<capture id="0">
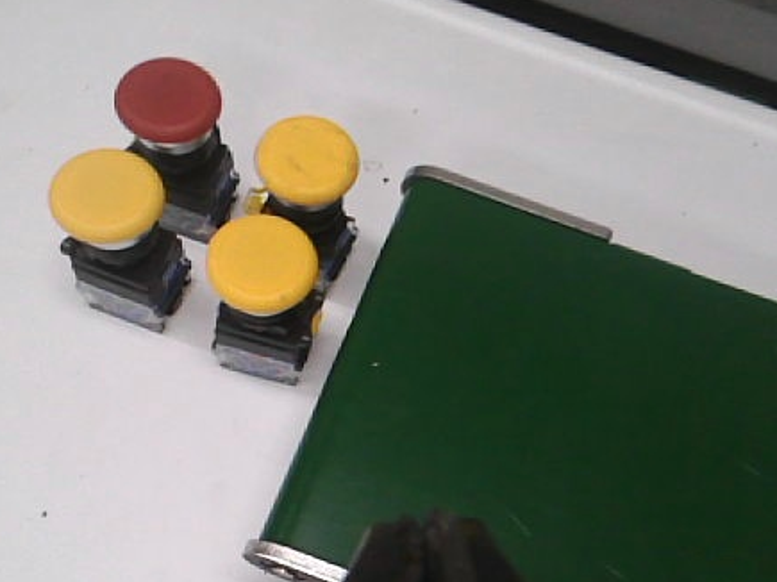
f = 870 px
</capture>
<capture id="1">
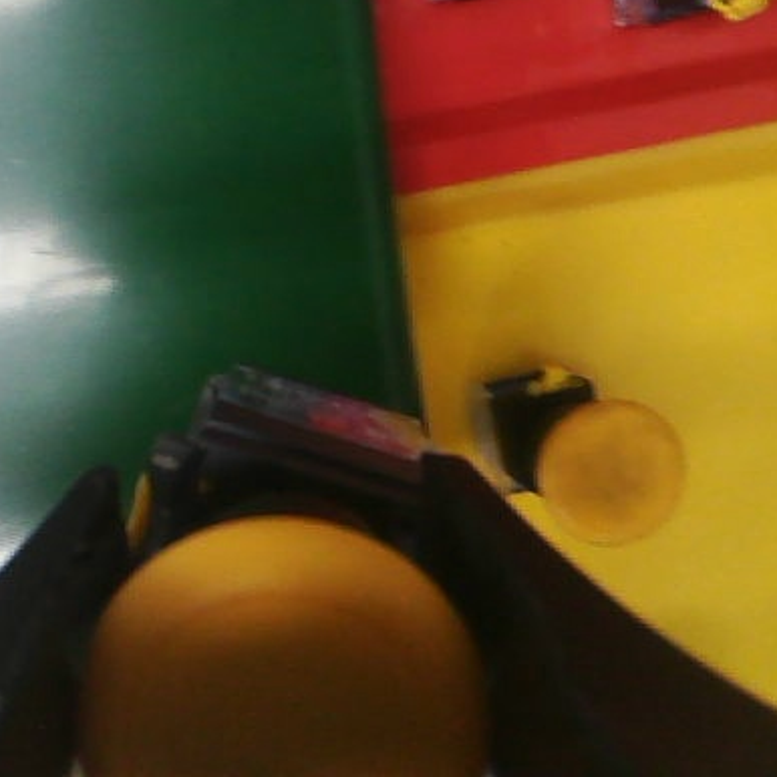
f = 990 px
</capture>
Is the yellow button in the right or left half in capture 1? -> right
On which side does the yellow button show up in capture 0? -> left
